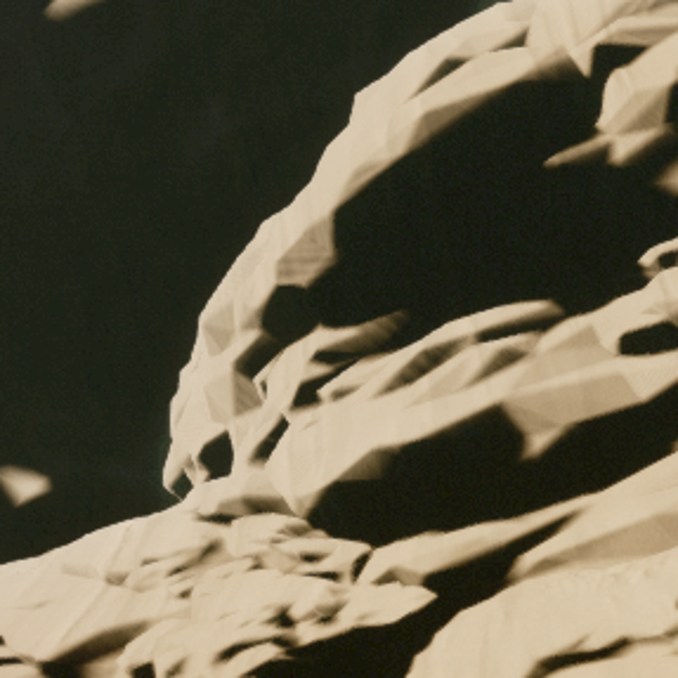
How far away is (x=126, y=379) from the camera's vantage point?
29962mm

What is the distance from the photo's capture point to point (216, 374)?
60.3ft

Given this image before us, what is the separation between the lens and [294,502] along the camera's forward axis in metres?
14.7

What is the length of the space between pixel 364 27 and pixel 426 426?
2296cm

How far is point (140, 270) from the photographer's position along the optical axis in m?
31.1

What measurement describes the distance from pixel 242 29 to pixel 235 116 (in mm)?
2906

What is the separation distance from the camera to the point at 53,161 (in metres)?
31.2

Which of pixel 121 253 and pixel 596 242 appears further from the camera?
pixel 121 253

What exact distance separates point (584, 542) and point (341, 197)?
828 cm

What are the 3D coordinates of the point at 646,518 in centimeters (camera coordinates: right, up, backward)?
(495, -288, -1126)

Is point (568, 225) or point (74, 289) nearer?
point (568, 225)

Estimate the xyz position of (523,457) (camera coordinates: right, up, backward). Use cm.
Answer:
(323, -207, -1278)

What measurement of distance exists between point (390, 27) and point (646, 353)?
74.4ft

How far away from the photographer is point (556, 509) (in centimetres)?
1223

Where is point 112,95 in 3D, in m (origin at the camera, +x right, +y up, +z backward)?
(-7.41, 8.10, -30.60)

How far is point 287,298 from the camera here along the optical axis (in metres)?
16.5

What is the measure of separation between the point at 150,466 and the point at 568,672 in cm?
1883

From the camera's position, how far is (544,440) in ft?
41.8

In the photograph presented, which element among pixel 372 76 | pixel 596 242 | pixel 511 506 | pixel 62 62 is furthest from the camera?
pixel 372 76

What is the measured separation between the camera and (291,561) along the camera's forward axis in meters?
13.5

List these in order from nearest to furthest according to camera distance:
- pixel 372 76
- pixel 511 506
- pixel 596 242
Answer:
pixel 511 506, pixel 596 242, pixel 372 76

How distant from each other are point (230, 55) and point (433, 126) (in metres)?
17.1

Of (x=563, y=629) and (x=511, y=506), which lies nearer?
(x=563, y=629)
